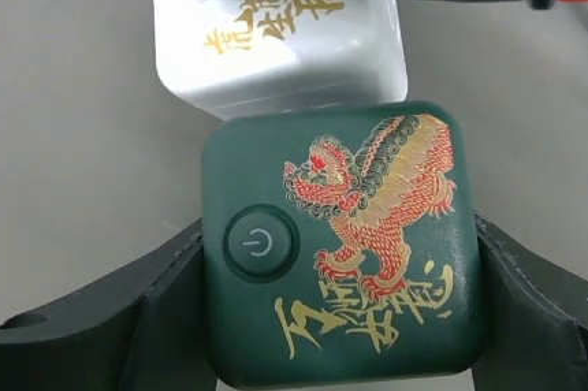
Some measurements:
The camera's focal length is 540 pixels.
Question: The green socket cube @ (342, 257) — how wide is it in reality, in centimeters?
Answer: 5.6 cm.

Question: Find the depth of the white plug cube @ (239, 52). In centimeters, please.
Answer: 12.4 cm.

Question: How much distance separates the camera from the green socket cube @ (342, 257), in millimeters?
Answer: 107 mm.

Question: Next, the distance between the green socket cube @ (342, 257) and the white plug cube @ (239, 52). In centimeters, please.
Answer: 5.3 cm.

